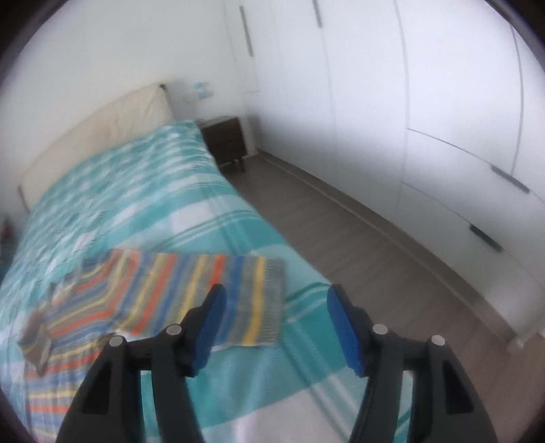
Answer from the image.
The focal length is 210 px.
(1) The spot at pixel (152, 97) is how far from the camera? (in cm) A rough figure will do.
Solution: 109 centimeters
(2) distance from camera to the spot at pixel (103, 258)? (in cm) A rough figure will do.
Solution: 32 centimeters
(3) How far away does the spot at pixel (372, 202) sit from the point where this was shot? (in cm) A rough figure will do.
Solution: 91 centimeters
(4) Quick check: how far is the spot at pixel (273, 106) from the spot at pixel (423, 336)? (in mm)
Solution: 1521 millimeters
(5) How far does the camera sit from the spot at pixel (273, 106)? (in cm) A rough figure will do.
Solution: 125 centimeters
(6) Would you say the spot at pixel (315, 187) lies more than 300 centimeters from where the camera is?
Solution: no
